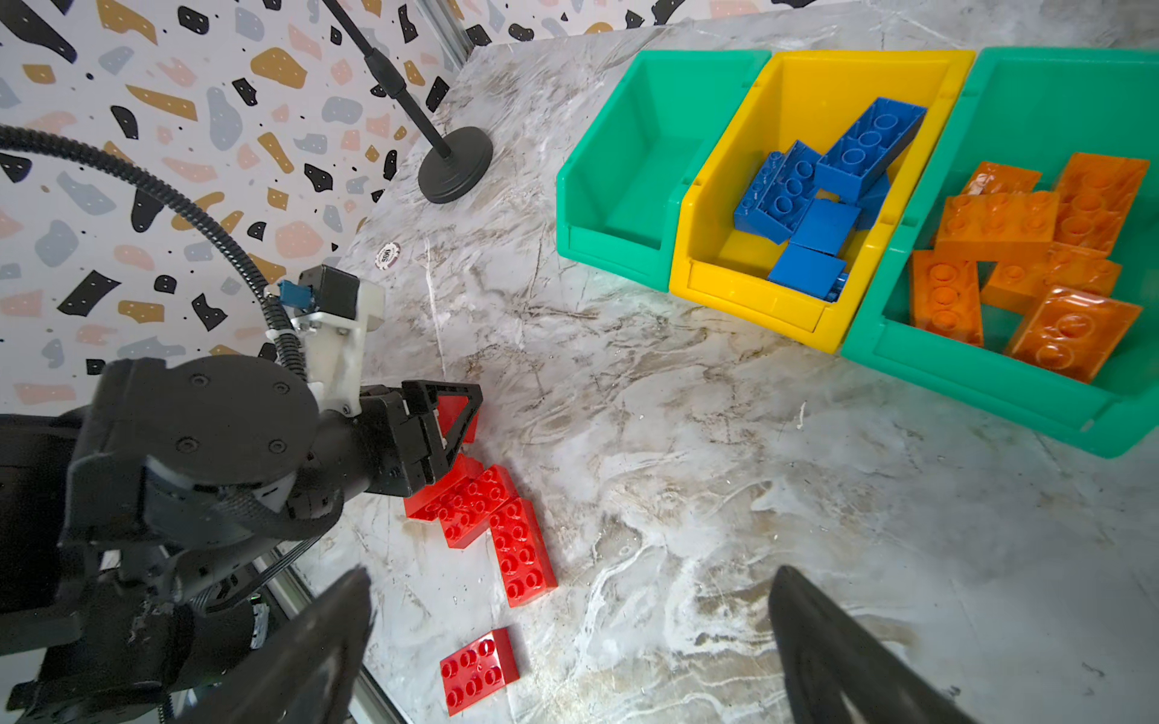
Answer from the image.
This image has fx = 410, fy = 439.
How must the yellow bin at <815, 88> translate in the camera frame (left/right, up/down, forward/back) to arrive where the green bin at <1044, 104> is?
Options: right by 9 cm, up by 5 cm, back by 6 cm | left by 9 cm, up by 5 cm, back by 6 cm | left by 9 cm, down by 5 cm, back by 6 cm | right by 9 cm, down by 5 cm, back by 6 cm
right by 9 cm, down by 5 cm, back by 6 cm
Compared with 30 cm, is the yellow bin at <815, 88> narrower?
Options: Yes | No
Yes
